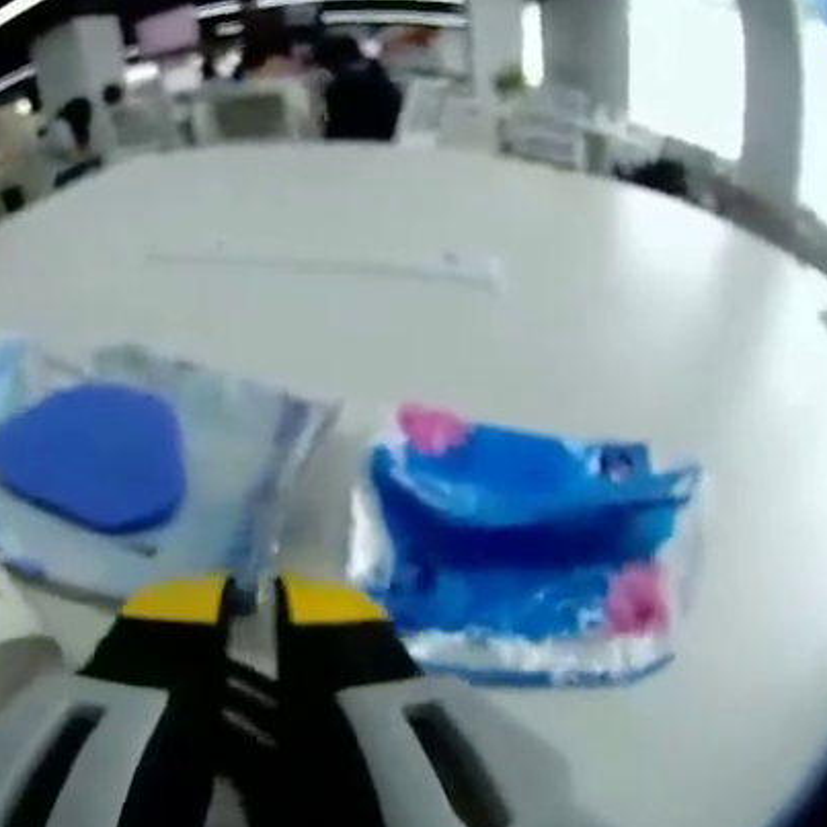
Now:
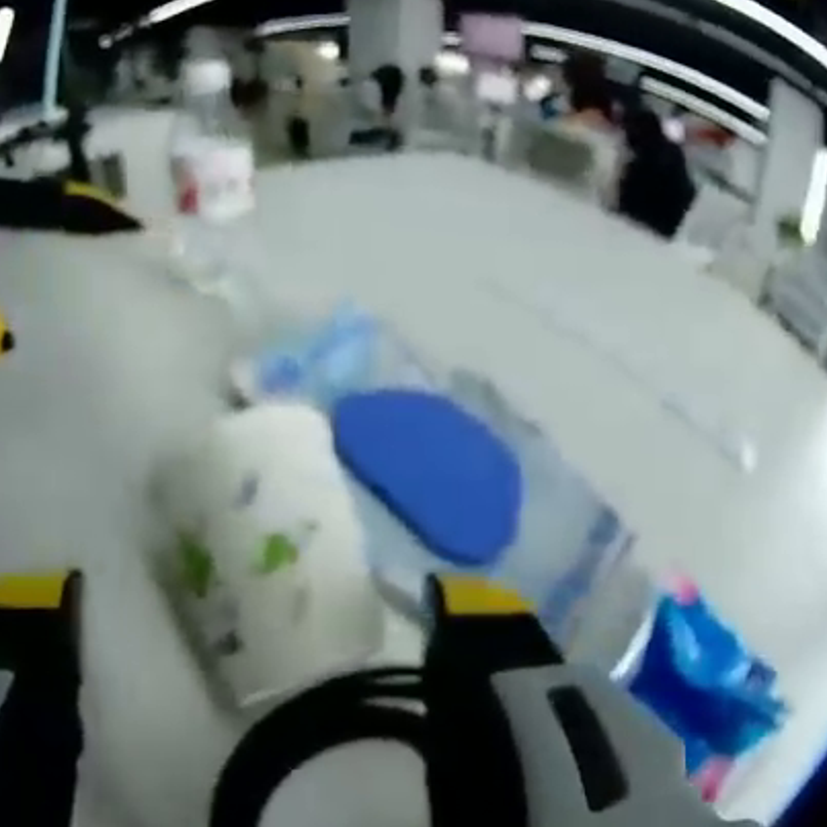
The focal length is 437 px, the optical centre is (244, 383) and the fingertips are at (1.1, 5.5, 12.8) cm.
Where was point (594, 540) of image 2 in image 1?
[280, 440]
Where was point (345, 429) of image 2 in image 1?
out of view
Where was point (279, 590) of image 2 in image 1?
out of view
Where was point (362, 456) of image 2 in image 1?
[16, 474]
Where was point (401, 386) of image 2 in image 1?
[51, 393]
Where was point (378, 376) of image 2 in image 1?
[30, 393]
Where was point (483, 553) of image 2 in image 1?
[148, 510]
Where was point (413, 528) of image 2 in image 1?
[75, 520]
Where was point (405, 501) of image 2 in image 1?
[60, 498]
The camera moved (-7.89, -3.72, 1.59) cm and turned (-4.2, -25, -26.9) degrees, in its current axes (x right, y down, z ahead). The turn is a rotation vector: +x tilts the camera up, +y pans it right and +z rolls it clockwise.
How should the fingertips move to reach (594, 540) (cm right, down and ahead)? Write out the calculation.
Match in image 1: (280, 440)
Lens distortion: too large to triangulate
Depth ≈ 13.7 cm
Right of the camera ≈ 15.4 cm
Down from the camera ≈ 6.9 cm
From the fingertips = (right, down, depth) - fingertips = (15.4, 6.9, 13.7) - (1.1, 5.5, 12.8) = (14.3, 1.4, 0.9) cm
If I closed now, would that point be between the fingertips? no
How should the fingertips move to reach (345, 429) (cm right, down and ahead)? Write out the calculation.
Match in image 1: out of view, so can't triangulate
Depth ≈ 20.4 cm
Right of the camera = (x - centre x) · depth / focal length = (345 - 244) · 20.4 / 437 = 4.7 cm
Down from the camera = (y - centre y) · depth / focal length = (429 - 383) · 20.4 / 437 = 2.1 cm
From the fingertips = (right, down, depth) - fingertips = (4.7, 2.1, 20.4) - (1.1, 5.5, 12.8) = (3.6, -3.4, 7.6) cm
If I closed now, would that point be between the fingertips? no
